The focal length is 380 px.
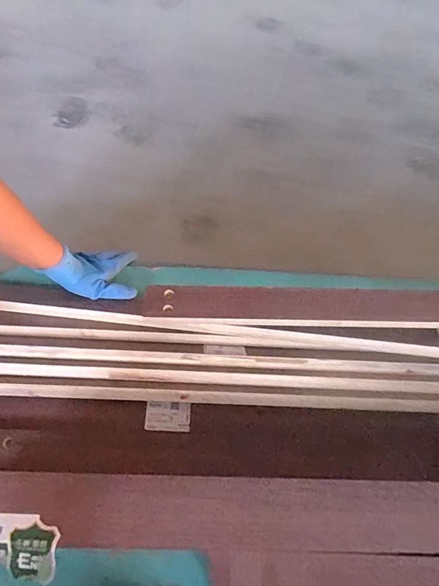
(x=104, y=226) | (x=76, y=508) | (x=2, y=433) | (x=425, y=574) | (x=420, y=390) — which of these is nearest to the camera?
(x=76, y=508)

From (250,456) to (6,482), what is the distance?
287mm

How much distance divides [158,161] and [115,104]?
0.369m

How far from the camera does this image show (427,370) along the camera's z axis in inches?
22.23

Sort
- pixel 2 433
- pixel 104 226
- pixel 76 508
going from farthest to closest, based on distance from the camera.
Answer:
1. pixel 104 226
2. pixel 2 433
3. pixel 76 508

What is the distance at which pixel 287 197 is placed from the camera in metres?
1.519

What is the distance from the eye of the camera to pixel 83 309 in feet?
1.875

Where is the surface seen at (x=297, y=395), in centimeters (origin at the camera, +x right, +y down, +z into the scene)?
(10.3, 13.6, 53.1)

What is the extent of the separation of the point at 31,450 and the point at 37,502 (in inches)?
4.74

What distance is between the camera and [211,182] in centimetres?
153.0

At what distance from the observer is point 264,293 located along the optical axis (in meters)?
0.496

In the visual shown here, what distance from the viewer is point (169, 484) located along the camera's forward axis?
39.9 centimetres

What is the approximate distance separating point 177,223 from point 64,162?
2.024ft

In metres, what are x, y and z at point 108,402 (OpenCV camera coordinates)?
(-0.158, 0.152, 0.533)

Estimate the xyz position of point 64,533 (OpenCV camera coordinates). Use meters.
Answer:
(-0.152, 0.232, 0.375)

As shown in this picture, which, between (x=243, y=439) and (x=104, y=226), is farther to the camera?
(x=104, y=226)

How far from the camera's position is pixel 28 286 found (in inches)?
24.44

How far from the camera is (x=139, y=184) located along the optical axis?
1.521m

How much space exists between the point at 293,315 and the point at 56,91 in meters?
1.788

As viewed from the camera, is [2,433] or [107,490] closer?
[107,490]

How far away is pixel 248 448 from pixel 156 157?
4.328 feet

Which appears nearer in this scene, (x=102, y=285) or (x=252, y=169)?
(x=102, y=285)

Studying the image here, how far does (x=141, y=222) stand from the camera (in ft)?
4.829
